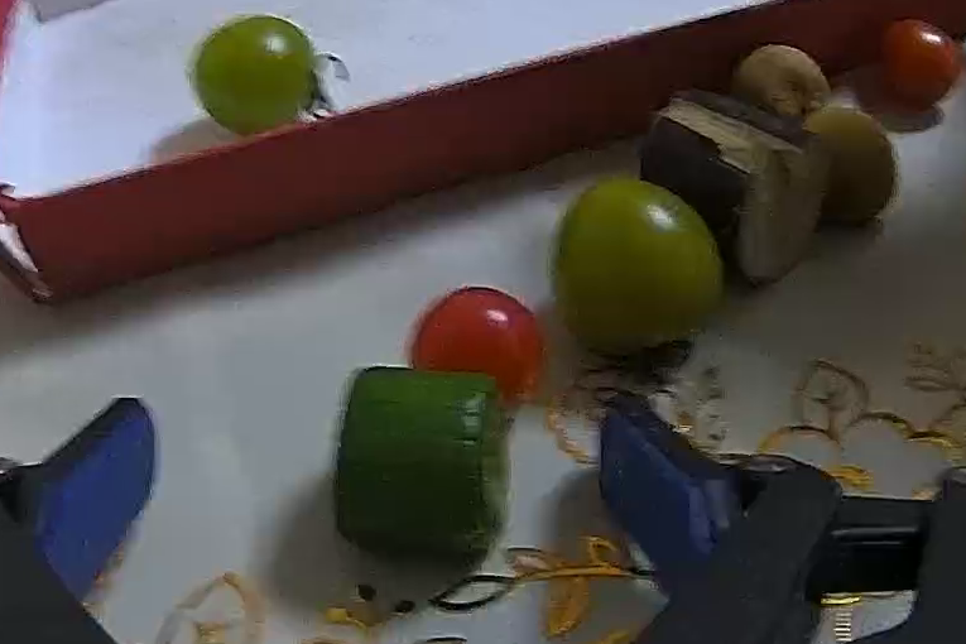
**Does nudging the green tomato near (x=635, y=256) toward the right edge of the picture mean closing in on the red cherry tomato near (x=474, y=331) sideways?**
no

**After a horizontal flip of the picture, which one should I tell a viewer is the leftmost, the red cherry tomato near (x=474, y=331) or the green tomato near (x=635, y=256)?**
the green tomato

